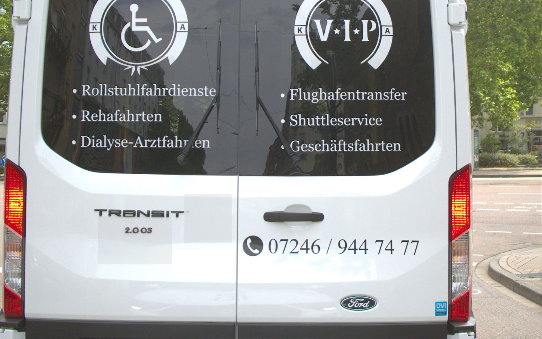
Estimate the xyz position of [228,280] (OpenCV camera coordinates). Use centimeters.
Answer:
(-16, 44, 371)

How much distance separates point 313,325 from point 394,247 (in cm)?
44

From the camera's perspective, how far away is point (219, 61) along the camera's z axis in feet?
12.5

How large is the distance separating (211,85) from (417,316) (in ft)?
4.00

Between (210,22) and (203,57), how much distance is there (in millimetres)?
161

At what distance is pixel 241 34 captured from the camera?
3782mm

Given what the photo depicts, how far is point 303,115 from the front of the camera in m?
3.79

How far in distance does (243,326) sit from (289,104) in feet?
2.82

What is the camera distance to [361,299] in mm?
3718

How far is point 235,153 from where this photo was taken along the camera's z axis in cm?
379

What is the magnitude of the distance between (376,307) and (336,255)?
0.25 m

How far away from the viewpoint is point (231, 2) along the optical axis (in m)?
3.76

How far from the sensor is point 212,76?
12.5ft

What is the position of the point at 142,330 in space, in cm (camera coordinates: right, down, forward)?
(-49, 64, 378)

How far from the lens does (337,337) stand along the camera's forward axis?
3.74m

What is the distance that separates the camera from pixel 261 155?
376 cm

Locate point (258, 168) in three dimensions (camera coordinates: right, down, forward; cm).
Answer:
(-4, 1, 380)

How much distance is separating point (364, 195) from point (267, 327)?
641mm
